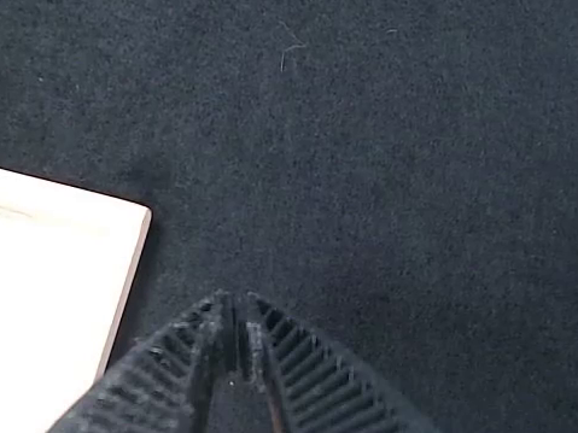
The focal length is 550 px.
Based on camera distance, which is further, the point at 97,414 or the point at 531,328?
the point at 531,328

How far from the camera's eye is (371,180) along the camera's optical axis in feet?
0.577

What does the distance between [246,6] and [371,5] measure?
4.2 centimetres

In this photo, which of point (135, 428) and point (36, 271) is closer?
point (135, 428)

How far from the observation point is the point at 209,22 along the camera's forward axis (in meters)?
0.182

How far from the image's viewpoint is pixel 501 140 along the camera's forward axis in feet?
0.602

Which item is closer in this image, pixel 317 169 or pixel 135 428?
pixel 135 428

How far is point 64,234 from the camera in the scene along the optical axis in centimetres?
16.1

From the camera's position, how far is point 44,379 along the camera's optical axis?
15.3 centimetres

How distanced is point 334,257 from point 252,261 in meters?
0.025

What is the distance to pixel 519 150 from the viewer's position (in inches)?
7.23

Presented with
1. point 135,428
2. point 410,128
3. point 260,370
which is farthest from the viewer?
point 410,128

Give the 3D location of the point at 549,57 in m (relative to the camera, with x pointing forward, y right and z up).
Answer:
(0.192, 0.089, 0.054)

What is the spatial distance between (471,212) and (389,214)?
0.027 m

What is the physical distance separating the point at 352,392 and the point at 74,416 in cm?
4.8

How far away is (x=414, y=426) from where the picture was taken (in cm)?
8.9

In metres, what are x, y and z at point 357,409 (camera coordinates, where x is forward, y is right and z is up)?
(0.093, 0.012, -0.033)

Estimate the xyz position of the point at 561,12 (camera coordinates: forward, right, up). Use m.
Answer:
(0.197, 0.095, 0.071)

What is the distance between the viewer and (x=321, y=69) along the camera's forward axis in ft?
0.598

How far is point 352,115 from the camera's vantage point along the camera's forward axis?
18.0cm

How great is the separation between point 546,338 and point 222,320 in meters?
0.108

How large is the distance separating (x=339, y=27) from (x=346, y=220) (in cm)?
6.6

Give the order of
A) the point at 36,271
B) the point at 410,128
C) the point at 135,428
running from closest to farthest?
1. the point at 135,428
2. the point at 36,271
3. the point at 410,128
